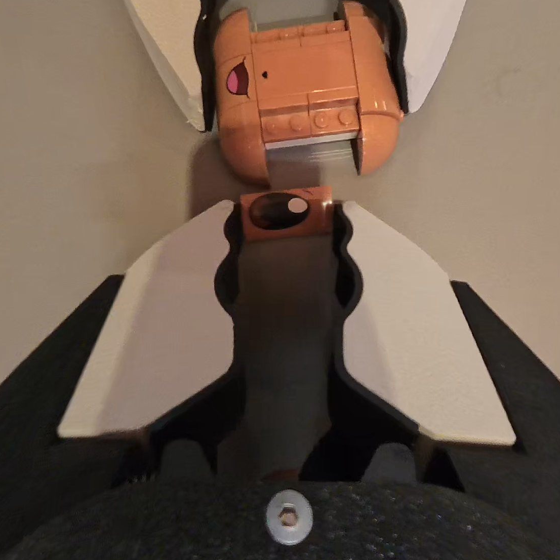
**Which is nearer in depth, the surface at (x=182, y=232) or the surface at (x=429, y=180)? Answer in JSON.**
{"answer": "surface at (x=182, y=232)"}

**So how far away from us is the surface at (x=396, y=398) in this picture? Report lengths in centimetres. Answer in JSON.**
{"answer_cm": 7.1}

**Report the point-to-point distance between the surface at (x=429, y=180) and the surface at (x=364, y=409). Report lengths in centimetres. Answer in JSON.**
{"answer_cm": 10.0}

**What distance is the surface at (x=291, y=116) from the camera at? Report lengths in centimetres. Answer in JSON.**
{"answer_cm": 12.7}

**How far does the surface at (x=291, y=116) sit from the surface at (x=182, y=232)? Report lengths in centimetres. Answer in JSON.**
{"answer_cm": 5.4}

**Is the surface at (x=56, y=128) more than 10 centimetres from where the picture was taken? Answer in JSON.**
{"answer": true}

